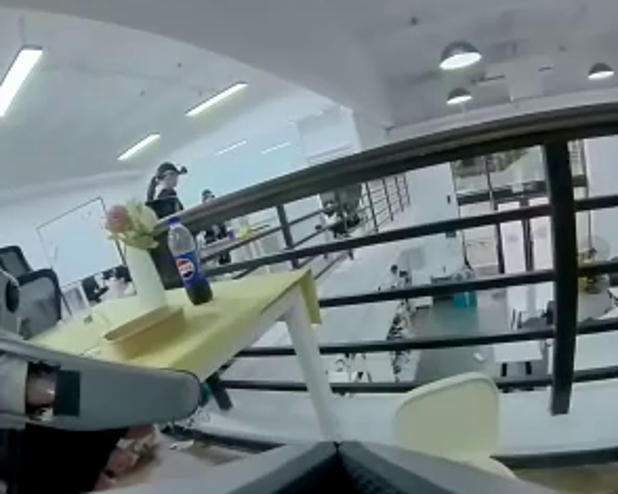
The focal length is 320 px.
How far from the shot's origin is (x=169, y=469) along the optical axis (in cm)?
118.7

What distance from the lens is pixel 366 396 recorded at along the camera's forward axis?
122.0 cm

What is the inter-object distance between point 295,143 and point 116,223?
544.5cm

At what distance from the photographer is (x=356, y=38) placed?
4304 mm

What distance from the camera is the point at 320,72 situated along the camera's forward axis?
142.37 inches

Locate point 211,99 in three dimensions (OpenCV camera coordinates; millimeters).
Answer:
(-1677, -2534, 5236)

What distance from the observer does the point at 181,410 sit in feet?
0.489

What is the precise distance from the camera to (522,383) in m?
0.801

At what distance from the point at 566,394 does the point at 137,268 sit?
131.3 cm

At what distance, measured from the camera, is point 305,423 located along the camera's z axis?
116.8 cm

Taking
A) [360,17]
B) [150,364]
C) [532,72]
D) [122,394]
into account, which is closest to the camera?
[122,394]

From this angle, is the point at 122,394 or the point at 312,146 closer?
the point at 122,394

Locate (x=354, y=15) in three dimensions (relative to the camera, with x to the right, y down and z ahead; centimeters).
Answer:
(53.9, -308.5, 379.3)

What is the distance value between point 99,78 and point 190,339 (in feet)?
16.710

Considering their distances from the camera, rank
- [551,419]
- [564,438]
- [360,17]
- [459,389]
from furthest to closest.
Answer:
[360,17] → [551,419] → [564,438] → [459,389]

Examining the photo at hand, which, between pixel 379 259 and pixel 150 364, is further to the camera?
pixel 379 259

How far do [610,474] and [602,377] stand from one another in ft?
0.995

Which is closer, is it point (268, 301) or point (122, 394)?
point (122, 394)

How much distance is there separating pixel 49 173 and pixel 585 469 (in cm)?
709.7

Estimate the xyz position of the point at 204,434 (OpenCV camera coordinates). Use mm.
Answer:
(-508, 865, 1310)

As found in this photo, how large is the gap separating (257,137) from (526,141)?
579.8 centimetres

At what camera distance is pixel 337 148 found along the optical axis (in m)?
5.853

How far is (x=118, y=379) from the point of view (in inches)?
5.05
